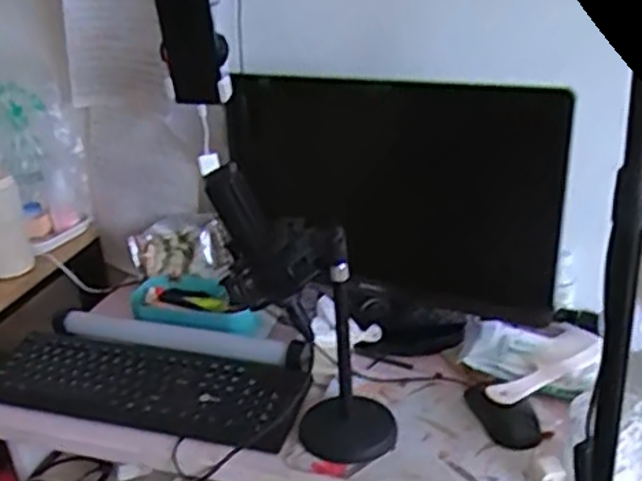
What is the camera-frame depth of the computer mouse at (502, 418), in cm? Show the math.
Edge pixels: (482, 383), (528, 449)
Real span across the line of sight ≈ 9.4 cm
Span in pixels = sqrt((528 - 482)^2 + (449 - 383)^2) = 80 px
Focal length ≈ 770 px
Depth = focal length * real span / span in pixels = 770 * 9.4 / 80 = 90.5 cm
